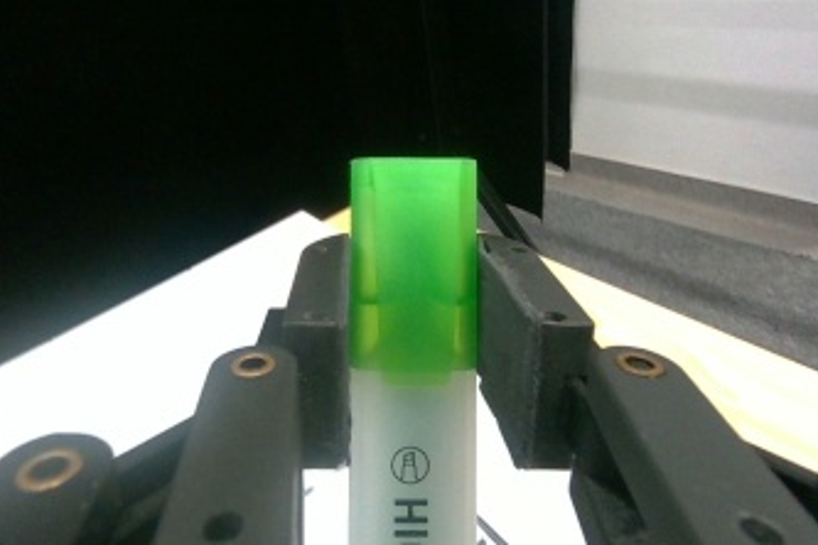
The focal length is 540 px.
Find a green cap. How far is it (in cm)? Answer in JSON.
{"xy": [413, 195], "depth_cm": 9.4}
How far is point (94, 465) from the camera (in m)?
0.057
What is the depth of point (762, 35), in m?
1.218
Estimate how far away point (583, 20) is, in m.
1.536
